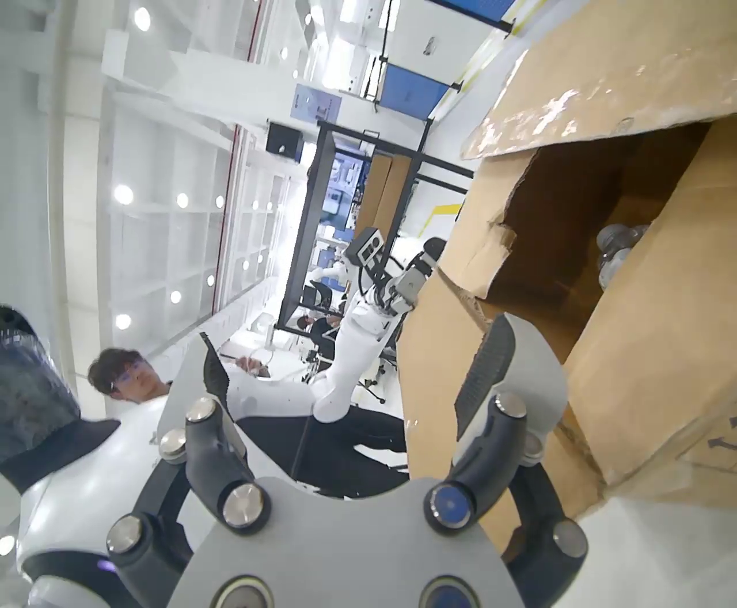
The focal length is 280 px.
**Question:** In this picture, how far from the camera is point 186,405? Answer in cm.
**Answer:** Roughly 8 cm

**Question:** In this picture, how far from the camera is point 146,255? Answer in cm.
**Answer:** Roughly 387 cm

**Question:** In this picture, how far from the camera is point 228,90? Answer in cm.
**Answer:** Roughly 293 cm

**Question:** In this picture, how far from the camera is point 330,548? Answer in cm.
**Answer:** Roughly 5 cm

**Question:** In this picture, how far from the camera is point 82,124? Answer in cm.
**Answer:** Roughly 259 cm

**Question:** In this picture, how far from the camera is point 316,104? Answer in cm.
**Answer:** Roughly 299 cm

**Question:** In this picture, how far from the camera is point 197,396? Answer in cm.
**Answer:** Roughly 9 cm

